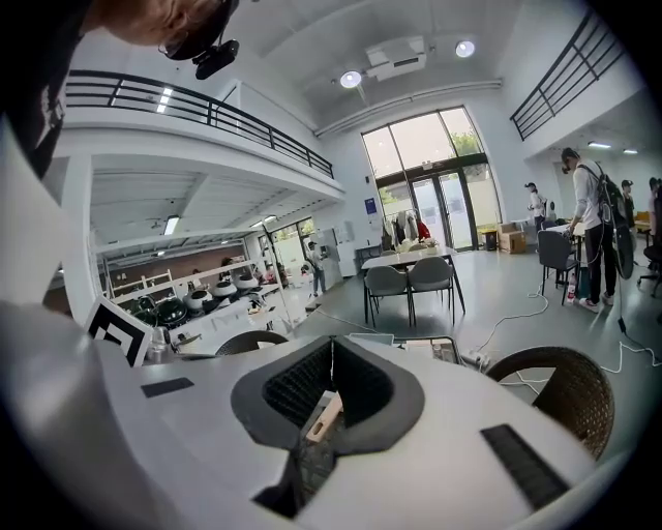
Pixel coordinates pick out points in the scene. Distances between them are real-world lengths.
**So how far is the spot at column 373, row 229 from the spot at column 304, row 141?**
11.3 feet

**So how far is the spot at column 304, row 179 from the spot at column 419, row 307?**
10.4 feet

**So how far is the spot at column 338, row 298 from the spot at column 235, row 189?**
10.4 feet

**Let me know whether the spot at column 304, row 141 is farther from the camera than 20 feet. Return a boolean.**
false

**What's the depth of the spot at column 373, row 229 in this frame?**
15.5 feet

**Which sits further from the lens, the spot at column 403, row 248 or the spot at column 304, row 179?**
the spot at column 403, row 248

